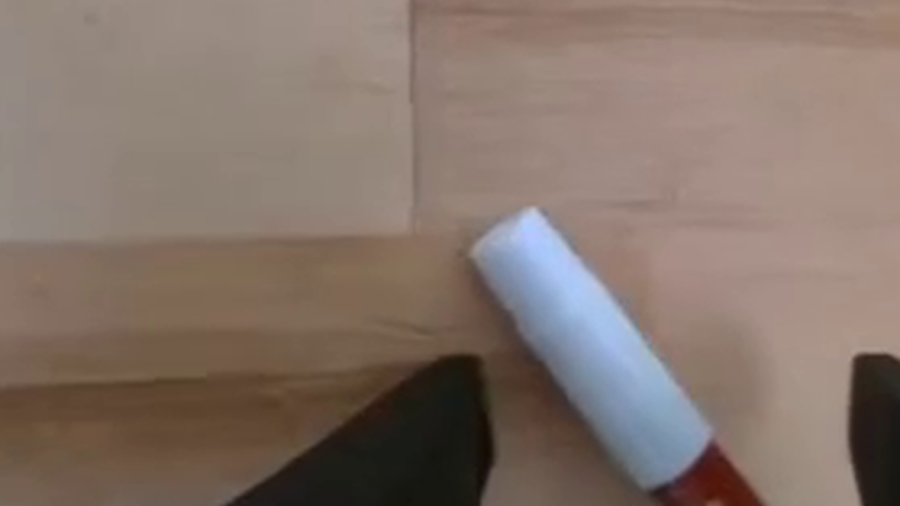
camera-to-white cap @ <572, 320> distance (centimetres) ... 9.1
